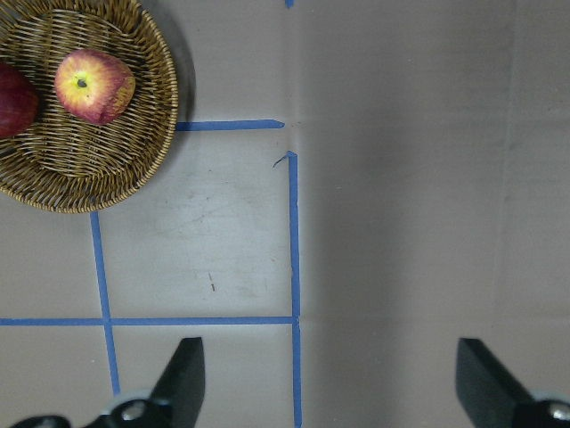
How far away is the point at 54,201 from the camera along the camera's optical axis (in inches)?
17.82

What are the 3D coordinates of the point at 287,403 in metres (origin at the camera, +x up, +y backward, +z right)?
(-0.242, -0.531, 0.000)

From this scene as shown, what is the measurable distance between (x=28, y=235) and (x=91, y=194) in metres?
0.111

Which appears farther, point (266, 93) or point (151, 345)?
point (151, 345)

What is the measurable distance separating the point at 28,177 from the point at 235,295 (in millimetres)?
269

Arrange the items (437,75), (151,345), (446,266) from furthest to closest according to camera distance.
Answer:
(151,345) > (446,266) > (437,75)

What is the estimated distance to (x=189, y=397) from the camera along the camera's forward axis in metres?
0.128

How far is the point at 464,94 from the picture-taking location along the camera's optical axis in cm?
44.9

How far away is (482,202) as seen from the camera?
472 mm

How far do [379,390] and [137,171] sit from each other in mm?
397

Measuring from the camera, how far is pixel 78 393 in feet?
1.767

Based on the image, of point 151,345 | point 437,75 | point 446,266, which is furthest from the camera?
point 151,345

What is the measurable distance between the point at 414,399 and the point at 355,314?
0.139 meters

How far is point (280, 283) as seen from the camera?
0.499 meters

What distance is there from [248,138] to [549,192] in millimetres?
346

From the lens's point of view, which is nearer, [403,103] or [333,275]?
[403,103]

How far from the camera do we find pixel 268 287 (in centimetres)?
50.0

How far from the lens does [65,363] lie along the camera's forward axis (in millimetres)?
530

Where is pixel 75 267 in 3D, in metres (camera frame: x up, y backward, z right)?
(-0.063, -0.502, -0.258)

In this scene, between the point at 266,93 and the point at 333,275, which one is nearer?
the point at 266,93

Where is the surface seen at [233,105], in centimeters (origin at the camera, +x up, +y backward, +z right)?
(12.2, -45.9, -6.0)

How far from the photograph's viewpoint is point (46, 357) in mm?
529

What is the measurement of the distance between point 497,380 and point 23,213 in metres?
0.530
